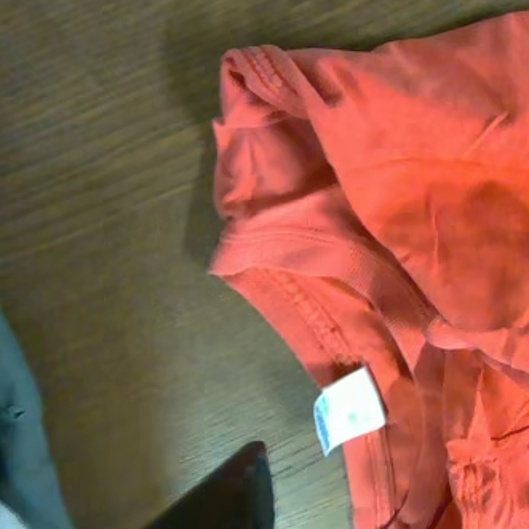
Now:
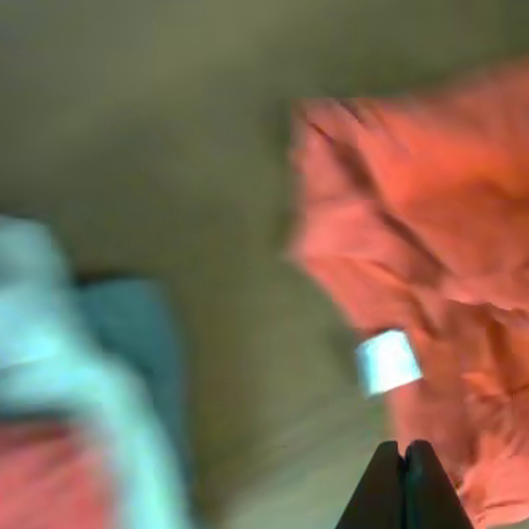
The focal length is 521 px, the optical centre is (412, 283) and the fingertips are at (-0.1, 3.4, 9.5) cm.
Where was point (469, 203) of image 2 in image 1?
[474, 219]
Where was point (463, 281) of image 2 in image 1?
[462, 332]
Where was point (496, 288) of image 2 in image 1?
[506, 346]
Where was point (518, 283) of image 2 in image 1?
out of view
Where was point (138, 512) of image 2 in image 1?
out of view
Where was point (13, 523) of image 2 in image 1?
out of view
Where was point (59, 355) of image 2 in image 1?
out of view
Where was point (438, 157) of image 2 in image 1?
[434, 148]
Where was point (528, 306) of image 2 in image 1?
out of view
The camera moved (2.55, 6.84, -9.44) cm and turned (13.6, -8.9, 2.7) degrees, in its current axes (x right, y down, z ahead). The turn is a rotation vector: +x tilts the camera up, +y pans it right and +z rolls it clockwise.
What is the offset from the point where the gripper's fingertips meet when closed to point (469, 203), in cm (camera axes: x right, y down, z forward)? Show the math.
Match in image 1: (474, 219)
Lens distortion: small
With the camera's turn undone = (474, 219) rotated by (-13.6, 8.9, -2.7) degrees = (558, 338)
Shift in y = 338 − 203 = 135 px
Pixels from centre = 338 − 283 = 55 px
Depth = (focal length × move down − pixels from centre × move ahead) / shift = (521 × 6.84 − 55 × (-9.44)) / 135 = (3563.64 − (-519.2)) / 135 = 4082.84 / 135 = 30.2 cm
Right of the camera = (x − centre x) × depth / focal length = (469 − 412) × 30.2 / 521 = 3.3 cm
Down from the camera = (y − centre y) × depth / focal length = (203 − 283) × 30.2 / 521 = -4.6 cm
From the fingertips = (right, down, depth) − fingertips = (3.3, -4.6, 30.2) − (-0.1, 3.4, 9.5) = (3.4, -8.0, 20.7) cm
Between the fingers? no
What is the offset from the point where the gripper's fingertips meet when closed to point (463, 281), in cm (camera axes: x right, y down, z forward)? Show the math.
Match in image 1: (462, 332)
Lens distortion: small
With the camera's turn undone = (462, 332) rotated by (-13.6, 8.9, -2.7) degrees = (556, 461)
Shift in y = 461 − 281 = 180 px
Pixels from centre = 461 − 283 = 178 px
Depth = (focal length × move down − pixels from centre × move ahead) / shift = (521 × 6.84 − 178 × (-9.44)) / 180 = (3563.64 − (-1680.32)) / 180 = 5243.96 / 180 = 29.1 cm
Right of the camera = (x − centre x) × depth / focal length = (463 − 412) × 29.1 / 521 = 2.8 cm
Down from the camera = (y − centre y) × depth / focal length = (281 − 283) × 29.1 / 521 = -0.1 cm
From the fingertips = (right, down, depth) − fingertips = (2.8, -0.1, 29.1) − (-0.1, 3.4, 9.5) = (2.9, -3.5, 19.6) cm
Between the fingers? no
